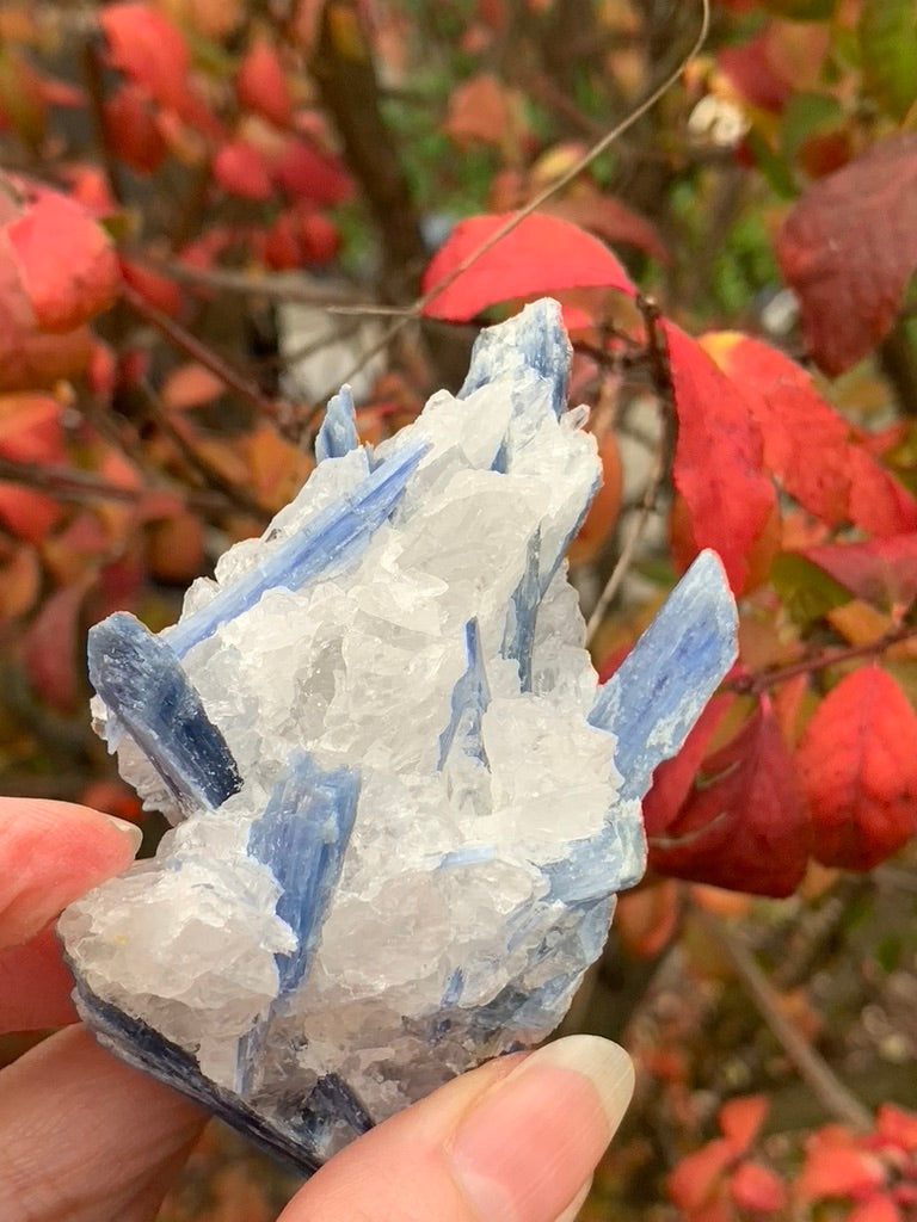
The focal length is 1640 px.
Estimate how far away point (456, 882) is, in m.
0.119
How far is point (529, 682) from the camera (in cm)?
12.9
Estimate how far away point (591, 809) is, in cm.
12.0
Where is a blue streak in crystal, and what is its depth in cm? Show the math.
Location: (308, 548)
Opposite edges: (173, 650), (428, 448)
Size in pixels = √((428 - 173)² + (650 - 448)²) = 325 px
Actual size ≈ 2.4 cm
Depth = focal length · actual size / size in pixels = 1640 · 2.4 / 325 = 12.1 cm
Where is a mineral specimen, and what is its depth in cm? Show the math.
Location: (385, 766)
Opposite edges: (225, 1115), (555, 308)
Size in pixels = √((555 - 225)² + (1115 - 308)²) = 872 px
Actual size ≈ 6.5 cm
Depth = focal length · actual size / size in pixels = 1640 · 6.5 / 872 = 12.2 cm
